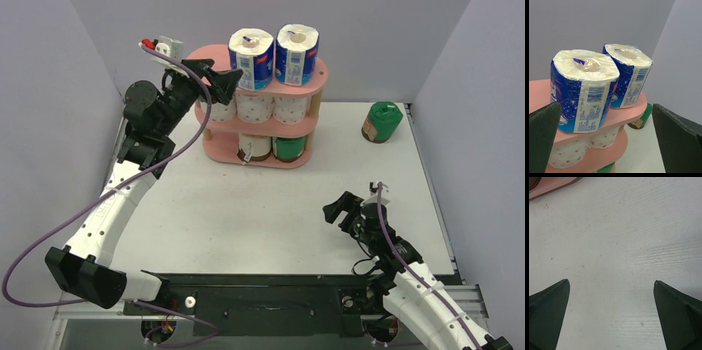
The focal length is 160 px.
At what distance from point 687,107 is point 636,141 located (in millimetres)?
315

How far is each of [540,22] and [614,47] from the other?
0.25m

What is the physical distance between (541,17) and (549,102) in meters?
0.27

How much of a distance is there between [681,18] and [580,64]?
690 mm

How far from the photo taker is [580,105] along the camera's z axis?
22.5 centimetres

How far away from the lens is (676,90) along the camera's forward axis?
831mm

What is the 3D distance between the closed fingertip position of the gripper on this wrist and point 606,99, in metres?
0.09

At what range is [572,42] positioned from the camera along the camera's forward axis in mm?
531

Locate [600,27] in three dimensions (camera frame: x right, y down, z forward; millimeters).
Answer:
(-55, -220, 580)

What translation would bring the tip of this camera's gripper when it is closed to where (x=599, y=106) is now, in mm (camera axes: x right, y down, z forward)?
(-15, 12, 90)

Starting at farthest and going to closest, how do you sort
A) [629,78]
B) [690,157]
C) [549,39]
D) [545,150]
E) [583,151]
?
1. [549,39]
2. [583,151]
3. [629,78]
4. [545,150]
5. [690,157]

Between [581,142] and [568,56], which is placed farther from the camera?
[581,142]

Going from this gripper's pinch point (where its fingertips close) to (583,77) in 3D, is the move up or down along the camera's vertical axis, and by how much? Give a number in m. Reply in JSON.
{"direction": "up", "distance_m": 0.030}

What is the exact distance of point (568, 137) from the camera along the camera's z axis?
25.4 centimetres

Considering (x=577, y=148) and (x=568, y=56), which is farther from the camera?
(x=577, y=148)

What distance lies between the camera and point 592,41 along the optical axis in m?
0.59

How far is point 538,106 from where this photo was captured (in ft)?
0.96

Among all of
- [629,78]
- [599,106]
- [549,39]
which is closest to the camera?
[599,106]

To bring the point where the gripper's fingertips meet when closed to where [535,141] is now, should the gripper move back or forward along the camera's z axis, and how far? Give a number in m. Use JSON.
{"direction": "back", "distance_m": 0.049}

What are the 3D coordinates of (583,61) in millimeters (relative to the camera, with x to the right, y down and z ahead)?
(-50, -39, 245)

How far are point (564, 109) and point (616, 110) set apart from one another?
13.5 centimetres

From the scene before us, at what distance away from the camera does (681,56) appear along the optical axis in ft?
2.56

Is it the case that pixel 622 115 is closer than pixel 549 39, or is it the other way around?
pixel 622 115

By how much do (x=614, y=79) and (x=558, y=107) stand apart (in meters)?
0.10

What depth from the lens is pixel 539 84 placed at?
1.147 ft

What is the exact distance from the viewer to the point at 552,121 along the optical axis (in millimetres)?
129

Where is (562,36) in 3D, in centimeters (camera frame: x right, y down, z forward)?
(-17.1, -16.0, 50.0)
